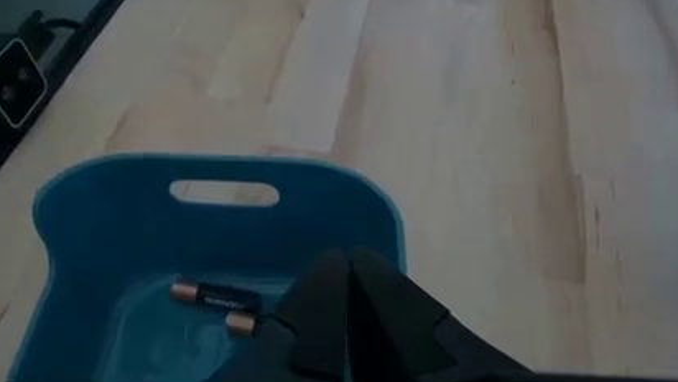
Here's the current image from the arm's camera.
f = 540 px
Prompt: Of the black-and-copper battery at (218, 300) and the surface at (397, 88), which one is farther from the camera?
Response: The surface at (397, 88)

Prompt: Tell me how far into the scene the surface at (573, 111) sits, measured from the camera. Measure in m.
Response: About 0.355 m

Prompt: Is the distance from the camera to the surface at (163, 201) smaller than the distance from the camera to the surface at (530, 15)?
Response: Yes

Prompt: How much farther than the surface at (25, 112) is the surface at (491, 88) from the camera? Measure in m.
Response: About 0.048 m

